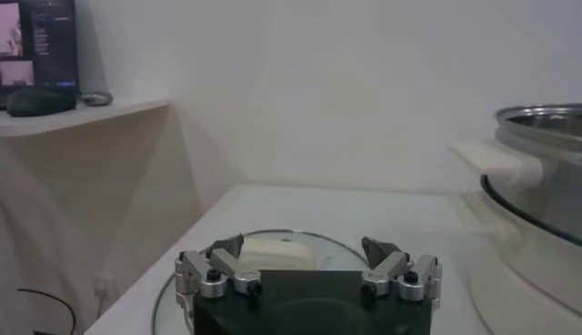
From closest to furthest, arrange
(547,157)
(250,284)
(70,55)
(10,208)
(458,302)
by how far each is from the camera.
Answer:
1. (250,284)
2. (547,157)
3. (458,302)
4. (70,55)
5. (10,208)

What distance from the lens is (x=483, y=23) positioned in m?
0.535

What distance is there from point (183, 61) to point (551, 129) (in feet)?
2.161

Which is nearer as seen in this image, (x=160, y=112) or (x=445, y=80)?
(x=445, y=80)

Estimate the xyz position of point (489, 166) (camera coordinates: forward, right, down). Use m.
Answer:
(0.235, 0.157, -0.005)

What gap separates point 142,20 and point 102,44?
0.398ft

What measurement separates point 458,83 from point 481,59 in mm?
54

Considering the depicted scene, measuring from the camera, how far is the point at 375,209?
0.576 m

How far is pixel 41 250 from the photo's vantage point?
94.8 cm

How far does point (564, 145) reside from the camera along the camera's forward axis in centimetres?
21.0

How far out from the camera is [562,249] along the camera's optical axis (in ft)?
0.712

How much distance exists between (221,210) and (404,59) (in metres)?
0.459

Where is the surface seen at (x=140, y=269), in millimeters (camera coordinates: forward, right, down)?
(877, -443, 286)

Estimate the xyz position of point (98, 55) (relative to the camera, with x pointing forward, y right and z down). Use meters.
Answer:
(0.697, -0.451, -0.275)

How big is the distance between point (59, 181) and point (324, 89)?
78.1cm

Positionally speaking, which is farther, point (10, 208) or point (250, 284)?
point (10, 208)

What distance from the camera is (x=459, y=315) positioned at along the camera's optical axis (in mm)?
332

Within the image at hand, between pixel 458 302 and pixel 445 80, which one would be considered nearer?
pixel 458 302

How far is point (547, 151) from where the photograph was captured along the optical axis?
0.726ft

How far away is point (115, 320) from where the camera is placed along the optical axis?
0.337m

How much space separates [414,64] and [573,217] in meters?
0.440

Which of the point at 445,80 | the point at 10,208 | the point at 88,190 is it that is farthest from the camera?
the point at 10,208

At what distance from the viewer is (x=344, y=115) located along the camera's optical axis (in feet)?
2.062
